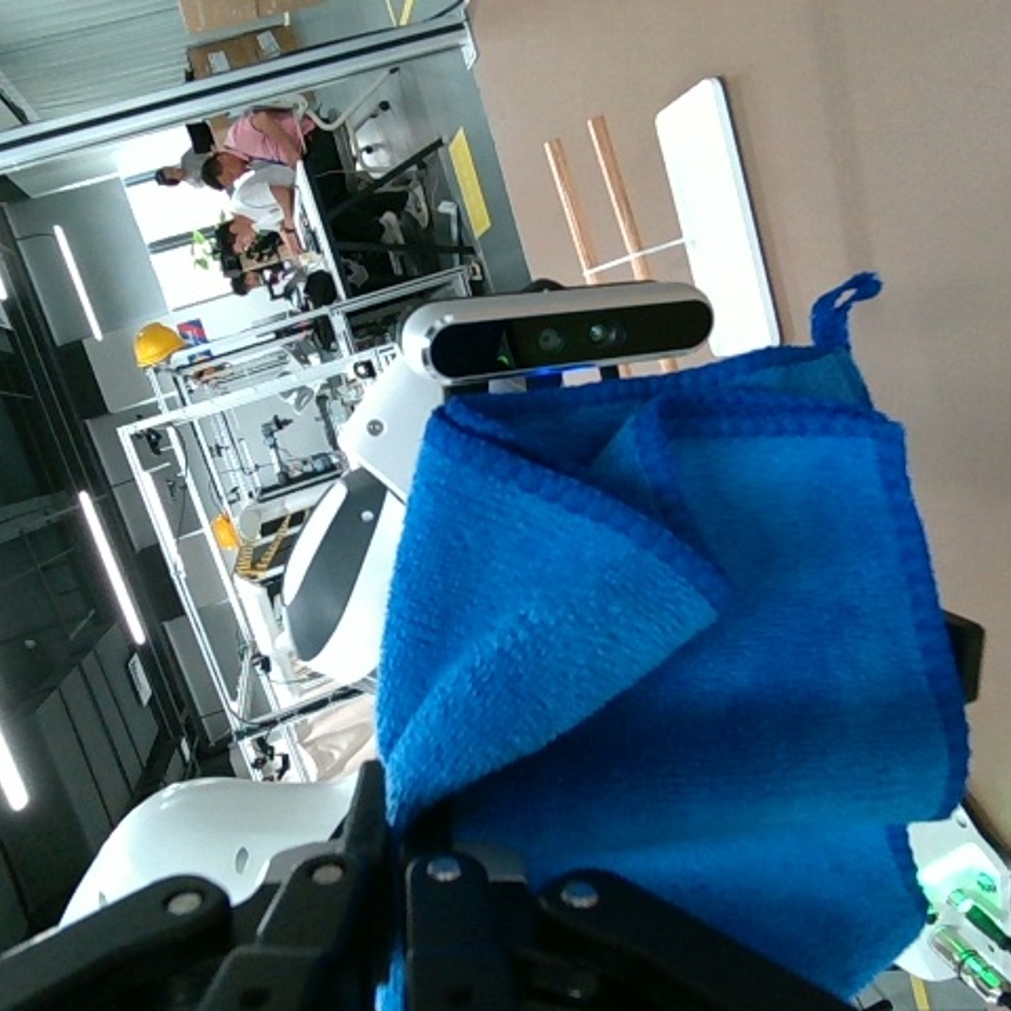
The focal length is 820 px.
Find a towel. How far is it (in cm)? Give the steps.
Location: (668, 668)
Edge pixels: (378, 731), (942, 618)
Apparent size = sqrt((942 - 378)**2 + (731 - 618)**2) = 575 px
True size ~ 11.3 cm
Depth = focal length * true size / apparent size = 820 * 11.3 / 575 = 16.1 cm
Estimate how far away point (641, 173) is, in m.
0.889
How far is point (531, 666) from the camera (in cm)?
14.2
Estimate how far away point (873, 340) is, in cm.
63.4
